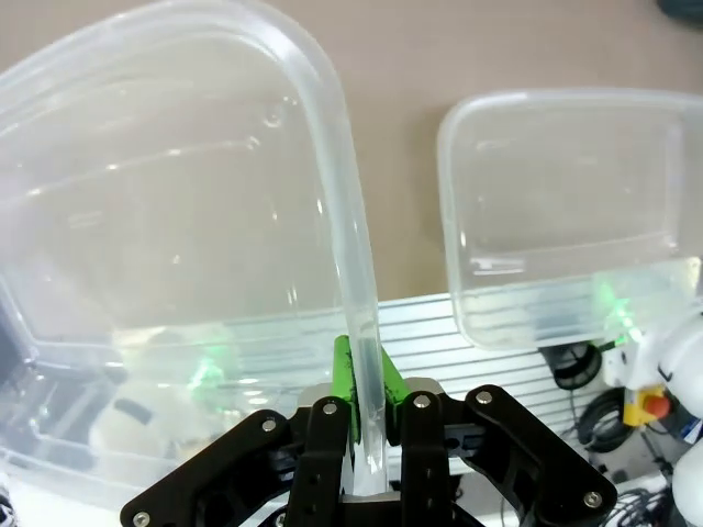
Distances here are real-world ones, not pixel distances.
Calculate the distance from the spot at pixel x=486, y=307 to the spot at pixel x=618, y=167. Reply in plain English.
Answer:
Looks like 8.4 in.
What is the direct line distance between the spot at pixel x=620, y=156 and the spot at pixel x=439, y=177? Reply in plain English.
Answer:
My estimate is 7.8 in.
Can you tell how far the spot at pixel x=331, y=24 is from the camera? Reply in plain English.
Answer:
That's 12.3 in.
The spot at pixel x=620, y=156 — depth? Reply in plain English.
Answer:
The camera is 13.1 in from the spot at pixel x=620, y=156.
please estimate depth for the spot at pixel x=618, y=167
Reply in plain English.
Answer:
13.3 in or so.
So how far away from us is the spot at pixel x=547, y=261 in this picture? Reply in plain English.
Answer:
Approximately 15.2 in.
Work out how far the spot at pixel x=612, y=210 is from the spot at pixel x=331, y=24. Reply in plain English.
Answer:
~13.3 in
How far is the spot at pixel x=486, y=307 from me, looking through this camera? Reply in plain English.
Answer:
It's roughly 16.4 in from the lens.
